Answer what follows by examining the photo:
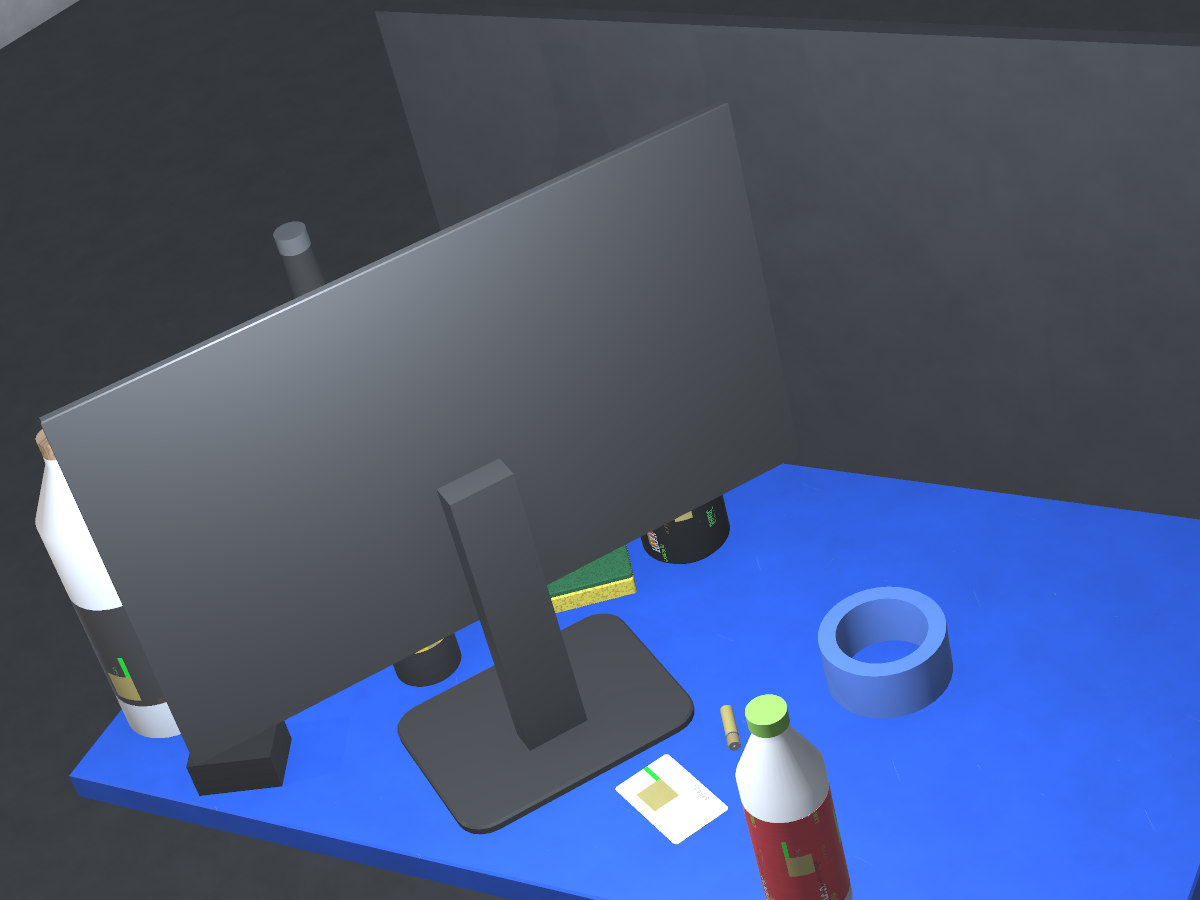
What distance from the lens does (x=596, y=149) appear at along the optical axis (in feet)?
7.697

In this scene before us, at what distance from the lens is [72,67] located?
5151mm

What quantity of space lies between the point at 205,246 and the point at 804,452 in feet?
7.221

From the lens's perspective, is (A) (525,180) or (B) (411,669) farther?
(A) (525,180)

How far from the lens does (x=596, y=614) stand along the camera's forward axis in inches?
81.14

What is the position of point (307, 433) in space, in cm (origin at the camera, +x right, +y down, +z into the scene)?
(-21.4, -1.2, 172.3)

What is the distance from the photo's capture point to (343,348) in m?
1.702

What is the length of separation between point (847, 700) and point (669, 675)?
6.28 inches

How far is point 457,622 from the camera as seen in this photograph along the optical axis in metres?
1.878

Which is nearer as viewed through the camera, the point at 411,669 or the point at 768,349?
the point at 768,349

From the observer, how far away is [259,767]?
1977mm

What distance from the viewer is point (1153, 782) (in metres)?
1.794

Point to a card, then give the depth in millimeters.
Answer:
(671, 799), 1884 millimeters

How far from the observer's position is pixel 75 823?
328.8 cm

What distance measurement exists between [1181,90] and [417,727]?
85.0cm

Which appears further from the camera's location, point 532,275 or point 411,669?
point 411,669

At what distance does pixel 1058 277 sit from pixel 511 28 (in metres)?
0.580

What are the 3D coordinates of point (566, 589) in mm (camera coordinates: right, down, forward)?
(-30, 123, 2072)
